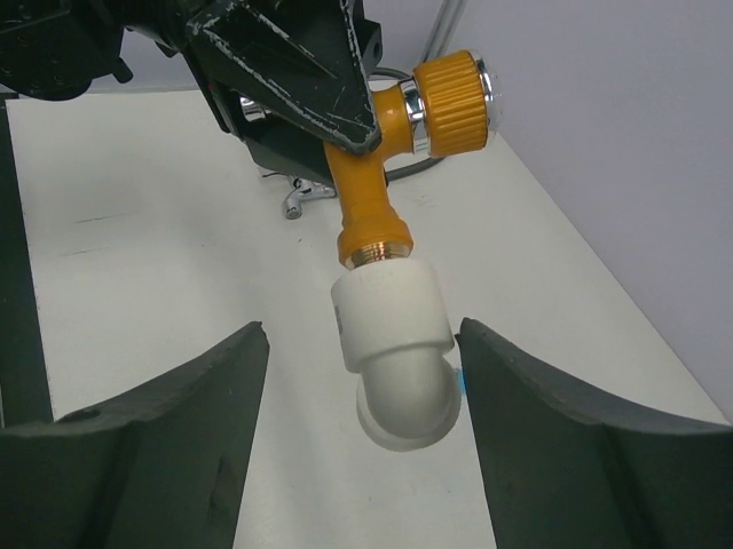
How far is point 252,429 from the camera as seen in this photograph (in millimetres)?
131

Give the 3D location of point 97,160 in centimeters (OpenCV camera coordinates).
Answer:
(-31.8, -14.1, 52.2)

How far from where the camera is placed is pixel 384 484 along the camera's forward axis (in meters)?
0.411

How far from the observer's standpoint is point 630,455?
54 millimetres

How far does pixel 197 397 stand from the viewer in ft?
0.292

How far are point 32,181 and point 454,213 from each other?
20.19 inches

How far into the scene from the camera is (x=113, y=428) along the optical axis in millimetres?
65

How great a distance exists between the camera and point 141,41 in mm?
603

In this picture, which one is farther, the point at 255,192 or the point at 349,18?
the point at 255,192

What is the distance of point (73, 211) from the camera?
477 millimetres

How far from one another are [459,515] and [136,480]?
1.361 feet

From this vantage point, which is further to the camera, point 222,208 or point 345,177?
point 222,208

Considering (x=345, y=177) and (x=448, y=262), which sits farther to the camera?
(x=448, y=262)

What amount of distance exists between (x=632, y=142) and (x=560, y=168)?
0.116 meters

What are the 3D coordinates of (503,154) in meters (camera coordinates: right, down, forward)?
(0.227, -0.210, 0.746)

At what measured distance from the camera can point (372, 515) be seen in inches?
15.52

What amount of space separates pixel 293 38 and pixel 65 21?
5.23 inches
